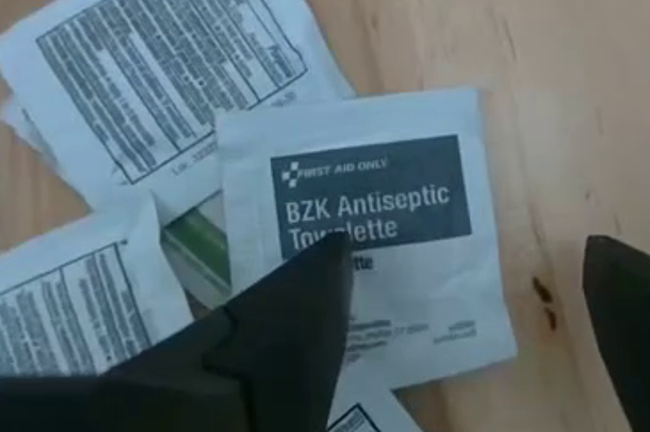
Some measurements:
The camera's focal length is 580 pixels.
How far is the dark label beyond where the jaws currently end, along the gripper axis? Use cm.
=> 1 cm
